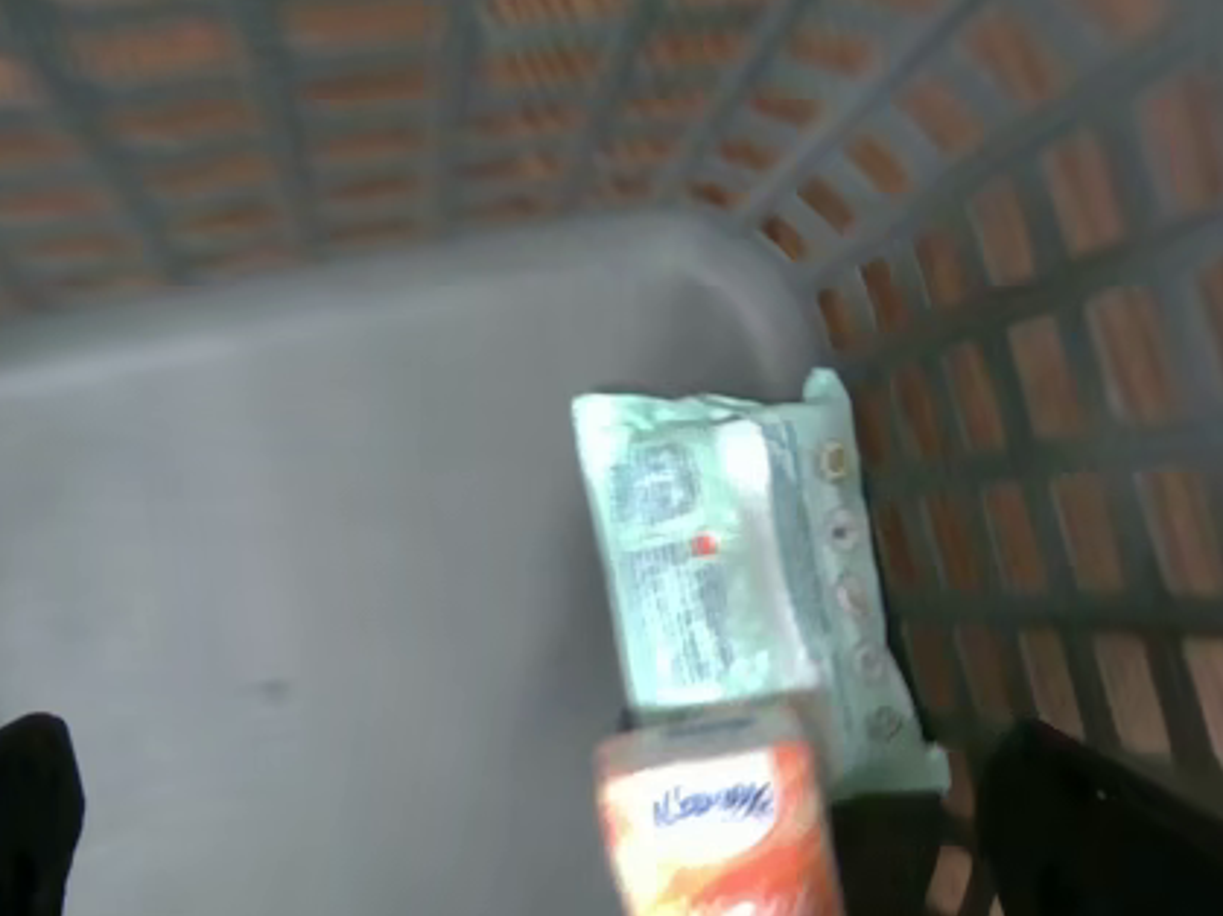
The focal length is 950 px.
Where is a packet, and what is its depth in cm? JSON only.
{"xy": [722, 476], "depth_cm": 25.7}
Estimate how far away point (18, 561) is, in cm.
25.2
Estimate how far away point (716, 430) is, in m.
0.261
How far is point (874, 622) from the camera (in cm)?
26.8
